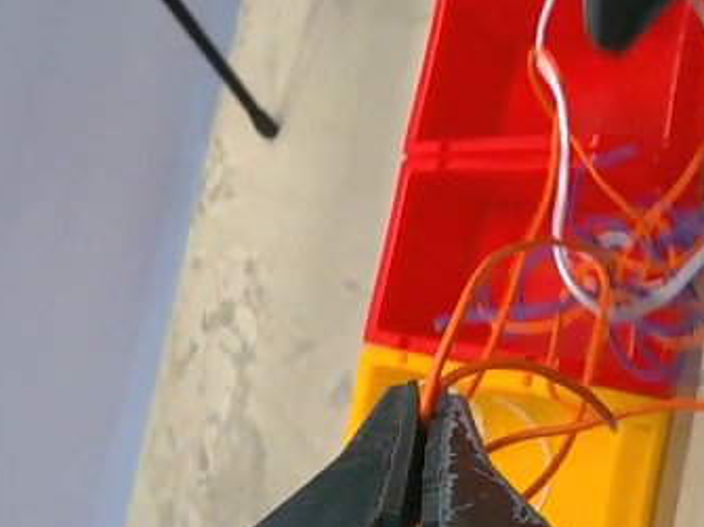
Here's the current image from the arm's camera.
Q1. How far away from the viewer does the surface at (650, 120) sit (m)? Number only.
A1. 0.487

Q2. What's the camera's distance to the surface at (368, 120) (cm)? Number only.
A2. 67.2

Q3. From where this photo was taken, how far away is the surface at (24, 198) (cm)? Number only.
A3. 75.4

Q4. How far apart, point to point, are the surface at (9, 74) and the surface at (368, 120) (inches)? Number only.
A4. 12.5

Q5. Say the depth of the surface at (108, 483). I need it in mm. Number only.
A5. 796

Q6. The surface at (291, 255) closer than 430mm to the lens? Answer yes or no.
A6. No

